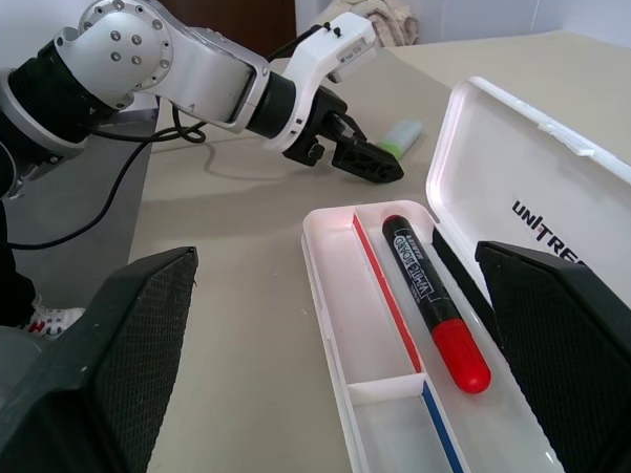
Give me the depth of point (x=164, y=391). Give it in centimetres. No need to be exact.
8

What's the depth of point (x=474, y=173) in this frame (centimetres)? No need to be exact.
25

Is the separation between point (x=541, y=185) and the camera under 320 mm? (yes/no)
Yes.

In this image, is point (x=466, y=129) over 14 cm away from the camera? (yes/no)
Yes.

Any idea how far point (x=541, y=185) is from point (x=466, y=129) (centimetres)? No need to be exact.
7

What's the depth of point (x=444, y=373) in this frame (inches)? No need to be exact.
8

